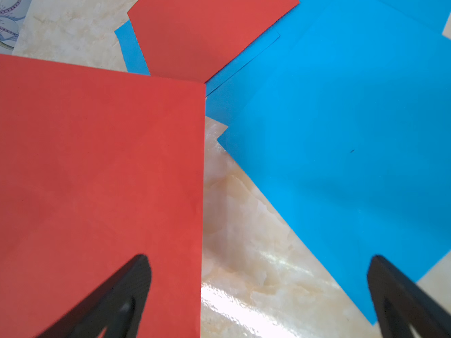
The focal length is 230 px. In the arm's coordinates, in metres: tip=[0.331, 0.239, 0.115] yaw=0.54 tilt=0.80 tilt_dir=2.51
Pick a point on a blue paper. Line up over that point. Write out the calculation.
Blue paper: pixel (389, 134)
Going straight down, the gripper lands at: (306, 242)
Error right in the picture ≈ 0.068 m
Error up in the picture ≈ 0.079 m
Picture right, in the arm's axes = (cos(yaw), sin(yaw)) = (cos(0.54), sin(0.54)) = (0.858, 0.514)
Picture up, in the arm's axes = (-sin(yaw), cos(yaw)) = (-0.514, 0.858)
Move = error right * picture right + error up * picture up = 0.068 * (0.858, 0.514) + 0.079 * (-0.514, 0.858) = (0.018, 0.103) m
Target = tip + move = (0.331, 0.239) + (0.018, 0.103) = (0.349, 0.342) m
Length of the move = sqrt(0.018^2 + 0.103^2) = 0.105 m
Lined up before moving (within 0.02 m)? 0.105 >= 0.02, so no
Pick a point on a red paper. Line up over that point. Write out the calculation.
Red paper: pixel (73, 148)
Going straight down, the gripper lands at: (306, 242)
Error right in the picture ≈ -0.121 m
Error up in the picture ≈ 0.059 m
Picture right, in the arm's axes = (cos(yaw), sin(yaw)) = (cos(0.54), sin(0.54)) = (0.858, 0.514)
Picture up, in the arm's axes = (-sin(yaw), cos(yaw)) = (-0.514, 0.858)
Move = error right * picture right + error up * picture up = -0.121 * (0.858, 0.514) + 0.059 * (-0.514, 0.858) = (-0.134, -0.012) m
Target = tip + move = (0.331, 0.239) + (-0.134, -0.012) = (0.197, 0.227) m
Length of the move = sqrt((-0.134)^2 + (-0.012)^2) = 0.135 m
Lined up before moving (within 0.02 m)? 0.135 >= 0.02, so no
